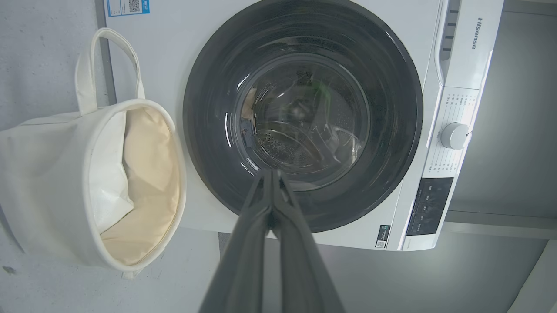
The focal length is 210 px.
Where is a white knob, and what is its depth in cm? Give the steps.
Position in the image: (454, 136)
Opposite edges: (440, 132), (466, 139)
Span in the image = sqrt((466 - 440)^2 + (139 - 132)^2) = 27 px
Actual span: about 4.8 cm
Distance from the camera = focal length * actual span / span in the image = 210 * 4.8 / 27 = 37.3 cm
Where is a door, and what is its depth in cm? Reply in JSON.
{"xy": [391, 109], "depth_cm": 39.1}
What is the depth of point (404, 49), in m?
0.351
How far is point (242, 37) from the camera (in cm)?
40.4
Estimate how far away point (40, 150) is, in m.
0.251
